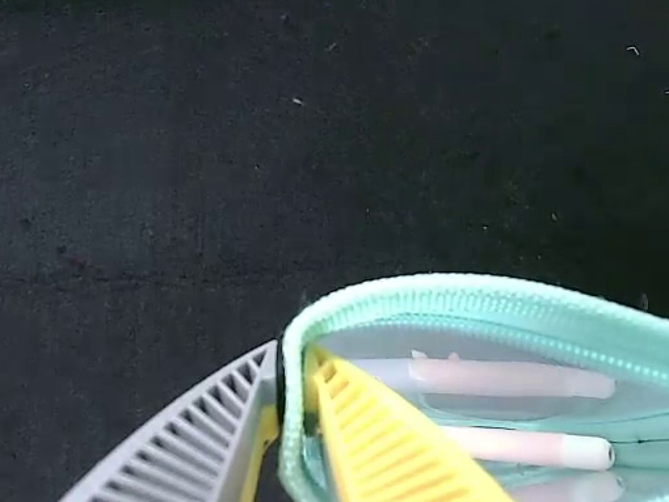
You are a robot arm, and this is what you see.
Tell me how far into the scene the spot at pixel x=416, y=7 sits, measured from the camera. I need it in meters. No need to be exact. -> 0.32 m
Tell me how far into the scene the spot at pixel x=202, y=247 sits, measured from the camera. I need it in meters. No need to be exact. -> 0.30 m
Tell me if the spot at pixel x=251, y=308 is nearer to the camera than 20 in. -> Yes
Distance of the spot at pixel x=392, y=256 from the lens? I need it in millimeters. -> 295 mm
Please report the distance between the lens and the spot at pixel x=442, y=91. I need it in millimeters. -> 311 mm
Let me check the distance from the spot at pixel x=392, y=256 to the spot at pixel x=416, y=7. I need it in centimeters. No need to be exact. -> 13 cm
